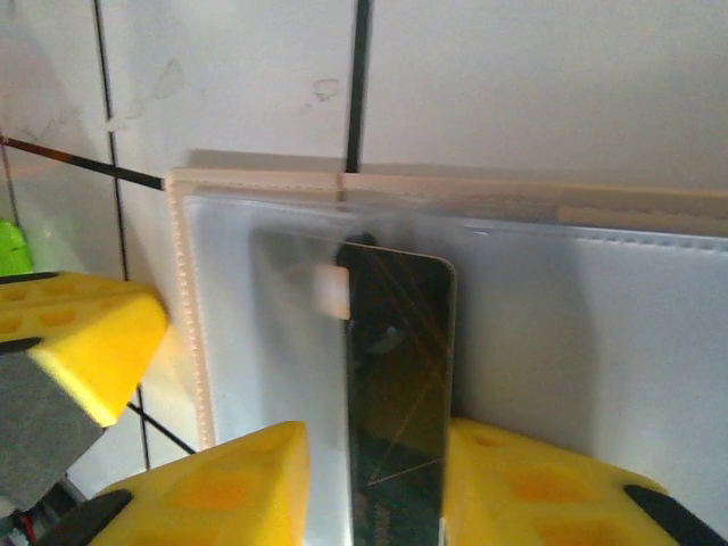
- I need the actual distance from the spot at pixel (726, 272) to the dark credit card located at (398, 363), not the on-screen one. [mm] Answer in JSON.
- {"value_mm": 53}
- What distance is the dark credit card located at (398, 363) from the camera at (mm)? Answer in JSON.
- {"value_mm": 86}
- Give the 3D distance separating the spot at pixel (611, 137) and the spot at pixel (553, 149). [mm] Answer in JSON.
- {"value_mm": 8}
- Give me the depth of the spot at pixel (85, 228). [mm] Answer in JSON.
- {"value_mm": 175}
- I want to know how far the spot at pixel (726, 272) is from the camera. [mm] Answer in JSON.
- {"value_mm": 62}
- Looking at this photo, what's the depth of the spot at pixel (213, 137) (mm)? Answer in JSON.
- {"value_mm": 118}
